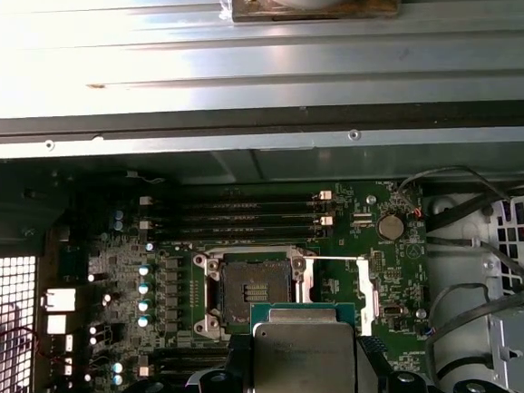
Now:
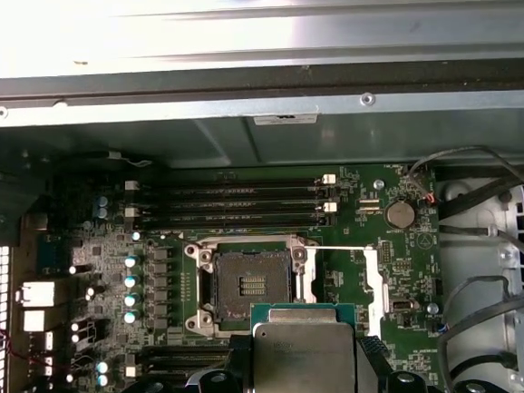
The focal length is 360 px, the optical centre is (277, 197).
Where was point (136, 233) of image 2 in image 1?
[149, 244]
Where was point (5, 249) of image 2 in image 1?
[32, 258]
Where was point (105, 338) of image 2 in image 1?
[120, 341]
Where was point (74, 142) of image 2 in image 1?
[98, 163]
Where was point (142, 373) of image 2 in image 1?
[154, 373]
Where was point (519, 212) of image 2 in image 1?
[500, 225]
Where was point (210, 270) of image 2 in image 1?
[217, 278]
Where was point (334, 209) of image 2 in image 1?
[330, 222]
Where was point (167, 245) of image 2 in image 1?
[177, 255]
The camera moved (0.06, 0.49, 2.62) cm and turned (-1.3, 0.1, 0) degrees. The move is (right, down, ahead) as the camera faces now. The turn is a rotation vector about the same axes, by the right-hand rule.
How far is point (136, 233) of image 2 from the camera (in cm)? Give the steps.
In image 1: (149, 244)
Lens distortion: small
Corrected for the turn = (149, 244) rotated by (1.3, -0.1, 0) degrees = (149, 236)
Shift in x = 149 - 136 = 13 px
Pixels from centre = 149 - 277 = -128 px
Depth = (focal length * move right - pixels from centre * move ahead) / shift = (360 * 0.06 - (-128) * 2.62) / 13 = (21.6 - (-335.36)) / 13 = 356.96 / 13 = 27.5 cm
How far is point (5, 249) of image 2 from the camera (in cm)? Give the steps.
In image 1: (32, 258)
Lens distortion: small
Corrected for the turn = (32, 258) rotated by (1.3, -0.1, 0) degrees = (32, 250)
Shift in x = 32 - 5 = 27 px
Pixels from centre = 32 - 277 = -245 px
Depth = (focal length * move right - pixels from centre * move ahead) / shift = (360 * 0.06 - (-245) * 2.62) / 27 = (21.6 - (-641.9)) / 27 = 663.5 / 27 = 24.6 cm
